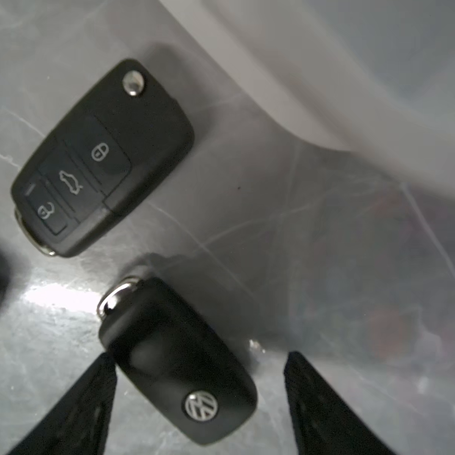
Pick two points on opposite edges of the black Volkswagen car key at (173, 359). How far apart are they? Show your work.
True span ≈ 3.3 cm
Opposite edges: (140, 390), (209, 327)
Apparent span = √((209 − 140)² + (390 − 327)²) = 93 px
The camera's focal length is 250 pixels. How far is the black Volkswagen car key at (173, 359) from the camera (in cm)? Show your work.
Depth = focal length × true span ÷ apparent span = 250 × 3.3 ÷ 93 = 8.9 cm
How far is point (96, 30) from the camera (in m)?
0.089
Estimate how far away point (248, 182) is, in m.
0.094
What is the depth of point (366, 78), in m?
0.086
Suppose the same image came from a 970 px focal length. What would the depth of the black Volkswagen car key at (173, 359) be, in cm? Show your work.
Depth = focal length × true span ÷ apparent span = 970 × 3.3 ÷ 93 = 34.4 cm
